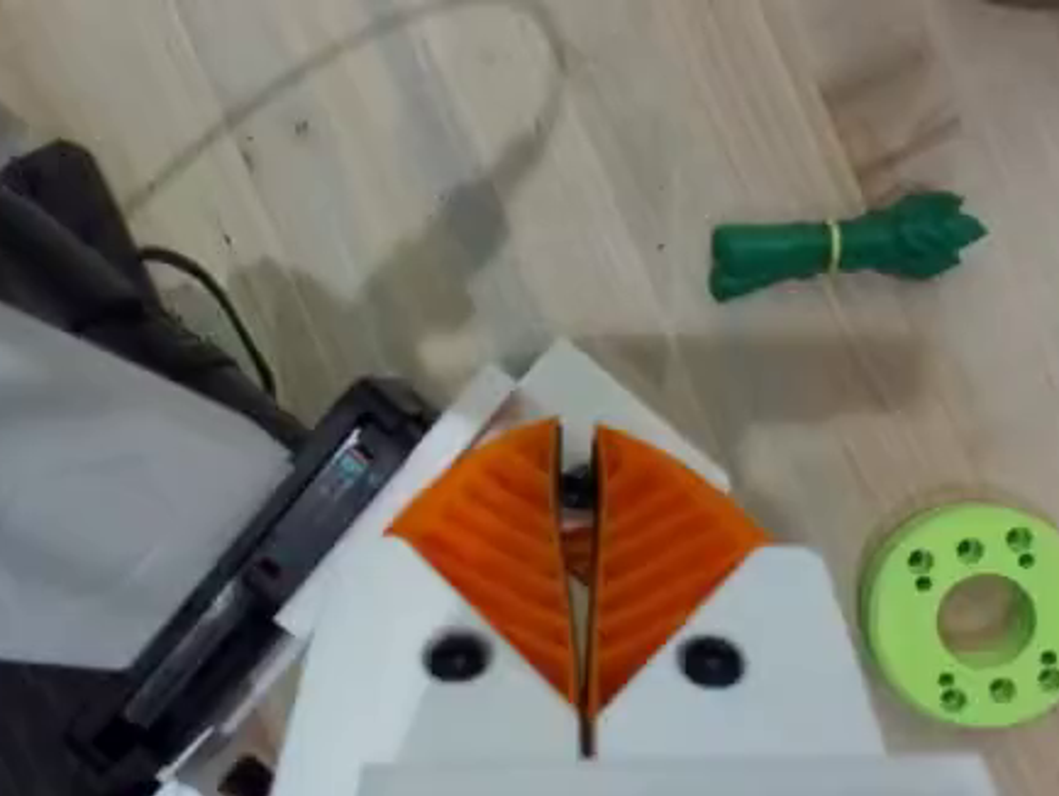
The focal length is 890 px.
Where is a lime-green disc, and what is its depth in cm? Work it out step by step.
Position in the image: (996, 682)
Endpoints: (979, 504), (979, 726)
Size in the image = 726 - 504 = 222 px
Actual size ≈ 8.9 cm
Depth = focal length · actual size / size in the image = 890 · 8.9 / 222 = 35.7 cm
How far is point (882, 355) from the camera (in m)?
0.362
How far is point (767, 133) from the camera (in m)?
0.358
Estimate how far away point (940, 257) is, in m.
0.341
